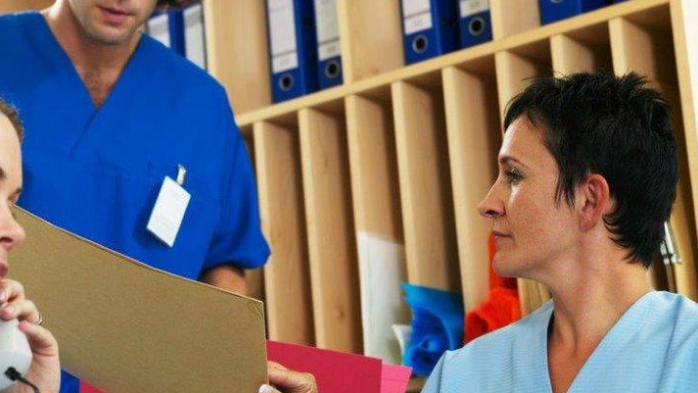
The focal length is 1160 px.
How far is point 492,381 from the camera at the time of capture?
1.60m

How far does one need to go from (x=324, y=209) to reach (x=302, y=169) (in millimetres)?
107

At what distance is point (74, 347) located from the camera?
1328 millimetres

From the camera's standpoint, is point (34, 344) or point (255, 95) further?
point (255, 95)

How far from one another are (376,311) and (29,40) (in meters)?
0.99

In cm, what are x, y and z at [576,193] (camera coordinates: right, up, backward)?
(31, 0, -160)

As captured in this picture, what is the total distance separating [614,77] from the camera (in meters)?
1.65

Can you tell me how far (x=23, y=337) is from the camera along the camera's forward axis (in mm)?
1199

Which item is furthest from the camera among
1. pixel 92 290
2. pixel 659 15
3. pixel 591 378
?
pixel 659 15

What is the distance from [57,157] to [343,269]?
3.40 feet

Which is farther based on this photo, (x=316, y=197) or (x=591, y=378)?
(x=316, y=197)

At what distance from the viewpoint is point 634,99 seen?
5.29 ft

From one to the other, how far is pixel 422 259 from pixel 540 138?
0.92 metres

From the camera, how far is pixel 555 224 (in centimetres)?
159

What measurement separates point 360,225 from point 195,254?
0.70m

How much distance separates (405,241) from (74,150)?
2.99ft

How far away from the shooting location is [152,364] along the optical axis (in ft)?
4.13

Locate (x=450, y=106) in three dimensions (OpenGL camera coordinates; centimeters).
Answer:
(21, 19, -246)

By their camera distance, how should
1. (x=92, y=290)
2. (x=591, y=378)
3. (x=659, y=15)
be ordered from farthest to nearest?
(x=659, y=15)
(x=591, y=378)
(x=92, y=290)

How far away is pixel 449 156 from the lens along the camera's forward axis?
253 centimetres

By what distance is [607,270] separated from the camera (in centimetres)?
159

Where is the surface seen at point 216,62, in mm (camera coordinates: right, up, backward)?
(-327, 332, -2869)
